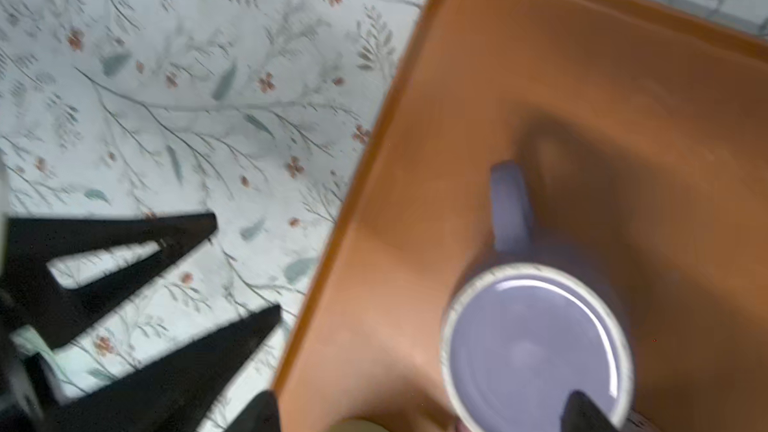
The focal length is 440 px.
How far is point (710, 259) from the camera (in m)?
0.230
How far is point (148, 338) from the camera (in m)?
0.336
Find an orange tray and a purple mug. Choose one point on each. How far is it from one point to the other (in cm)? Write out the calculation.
Orange tray: pixel (744, 174), depth ≈ 22.7 cm
Purple mug: pixel (532, 342), depth ≈ 17.2 cm
Offset across the image ≈ 13.9 cm
Depth offset = 22.7 − 17.2 = 5.5 cm
Distance = √(offset across the image² + depth offset²) = √(13.9² + 5.5²) = 14.9 cm
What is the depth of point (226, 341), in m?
0.154
